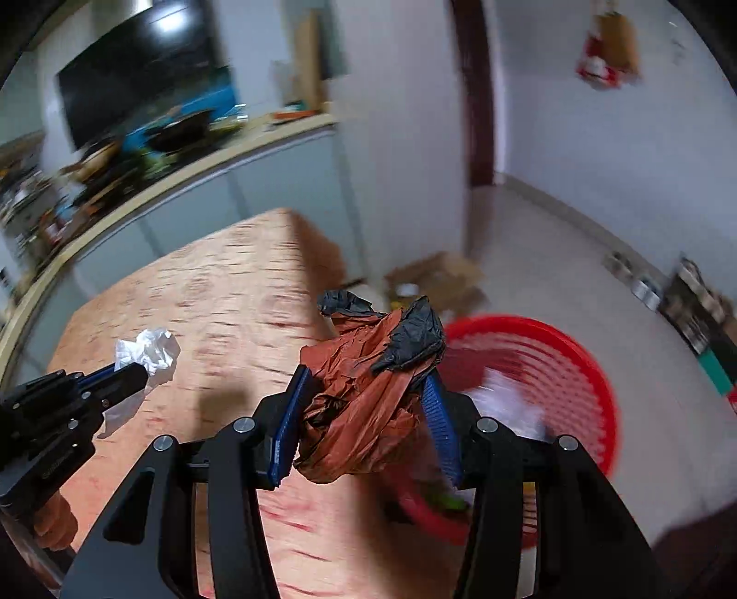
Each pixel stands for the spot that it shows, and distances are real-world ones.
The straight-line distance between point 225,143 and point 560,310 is 1503 mm.
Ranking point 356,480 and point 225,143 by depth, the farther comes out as point 225,143.
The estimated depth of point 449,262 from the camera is 982 mm.
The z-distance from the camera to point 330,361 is 115 mm.
